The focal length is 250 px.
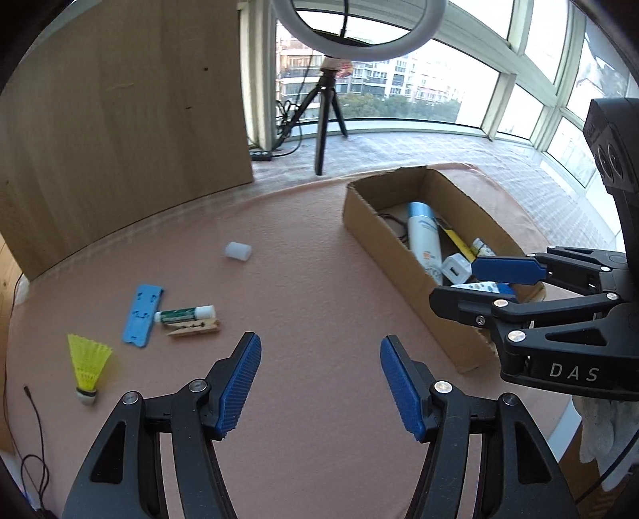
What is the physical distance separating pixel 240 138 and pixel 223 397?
1.218 ft

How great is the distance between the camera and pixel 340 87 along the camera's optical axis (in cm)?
47.1

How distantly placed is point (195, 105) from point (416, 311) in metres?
0.402

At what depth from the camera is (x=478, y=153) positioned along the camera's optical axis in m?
0.592

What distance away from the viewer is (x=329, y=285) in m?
0.278

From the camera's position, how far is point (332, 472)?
16.4 cm

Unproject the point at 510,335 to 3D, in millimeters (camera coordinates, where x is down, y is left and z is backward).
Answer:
(25, -74, -73)

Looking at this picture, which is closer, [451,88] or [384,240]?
[384,240]

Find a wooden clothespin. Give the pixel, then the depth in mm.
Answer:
(196,329), 223 mm

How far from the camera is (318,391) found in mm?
210

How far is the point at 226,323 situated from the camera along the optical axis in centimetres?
24.3

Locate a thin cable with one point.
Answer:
(41, 436)

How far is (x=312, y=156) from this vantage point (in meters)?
0.452

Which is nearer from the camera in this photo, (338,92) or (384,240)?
(384,240)

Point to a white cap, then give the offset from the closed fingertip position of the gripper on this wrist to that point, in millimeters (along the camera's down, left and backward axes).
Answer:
(239, 252), offset (-59, 99, -155)

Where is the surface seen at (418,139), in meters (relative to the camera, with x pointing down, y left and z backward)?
(-0.366, -0.267, -0.568)

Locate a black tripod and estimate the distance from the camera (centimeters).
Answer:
(326, 116), 37.0 centimeters

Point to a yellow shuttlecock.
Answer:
(89,361)

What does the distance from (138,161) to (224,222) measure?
0.587 ft

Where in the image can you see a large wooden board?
[120, 120]

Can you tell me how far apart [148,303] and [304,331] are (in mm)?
189

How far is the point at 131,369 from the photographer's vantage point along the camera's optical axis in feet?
0.644

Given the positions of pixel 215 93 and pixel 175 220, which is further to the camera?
pixel 175 220
